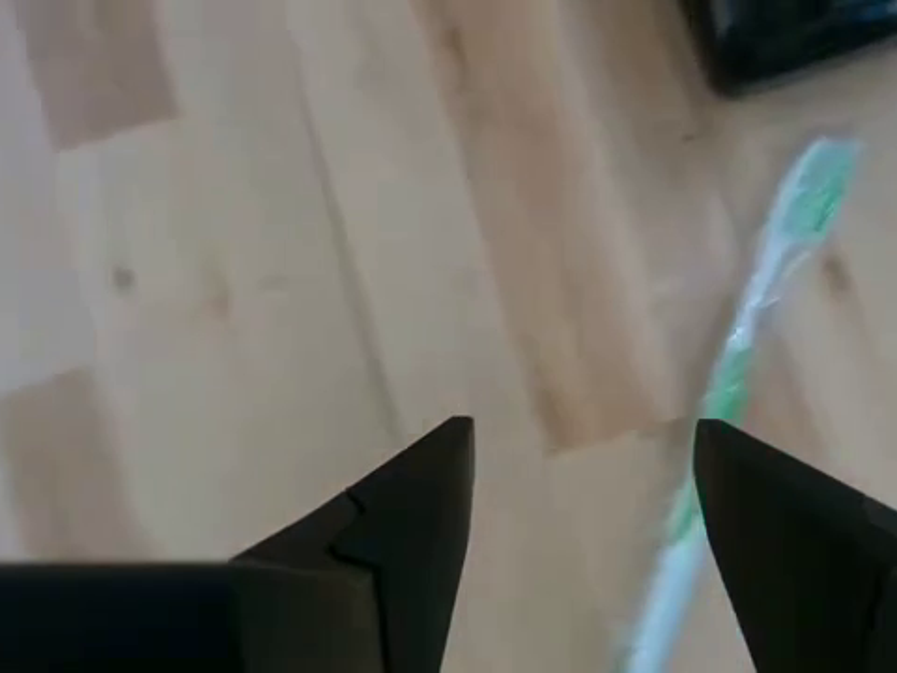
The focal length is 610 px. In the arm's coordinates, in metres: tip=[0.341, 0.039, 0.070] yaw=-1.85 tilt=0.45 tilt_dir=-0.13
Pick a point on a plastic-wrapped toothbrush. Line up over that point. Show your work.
Plastic-wrapped toothbrush: at (798, 225)
Where the gripper would land: (579, 420)
Offset right in the picture ≈ 0.067 m
Offset up in the picture ≈ 0.060 m
Picture right, in the arm's axes = (cos(yaw), sin(yaw)) = (cos(-1.85), sin(-1.85)) = (-0.276, -0.961)
Picture up, in the arm's axes = (-sin(yaw), cos(yaw)) = (0.961, -0.276)
Move = offset right × picture right + offset up × picture up = 0.067 × (-0.276, -0.961) + 0.060 × (0.961, -0.276) = (0.039, -0.081) m
Goal = tip + move = (0.341, 0.039) + (0.039, -0.081) = (0.380, -0.042) m
Length of the move = √(0.039² + (-0.081)²) = 0.090 m
Lined up before moving (within 0.02 m)? 0.090 ≥ 0.02, so no
